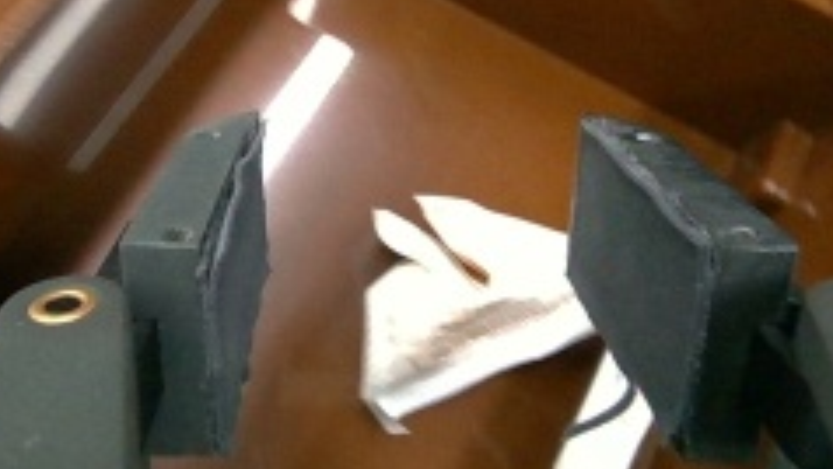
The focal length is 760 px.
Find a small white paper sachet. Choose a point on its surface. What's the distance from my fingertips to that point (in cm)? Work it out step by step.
Where the fingertips would meet: pixel (418, 183), depth ≈ 11.4 cm
Small white paper sachet: pixel (470, 306), depth ≈ 14.6 cm
Ahead = object depth − fingertip depth = 14.6 − 11.4 = 3.2 cm
Right of the fingertips ≈ 1.3 cm
Down from the fingertips ≈ 2.6 cm
Total distance = √(ahead² + right² + down²) = √(3.2² + 1.3² + 2.6²) = 4.3 cm
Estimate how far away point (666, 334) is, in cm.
7.4
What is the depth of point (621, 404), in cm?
14.4
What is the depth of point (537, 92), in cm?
16.6
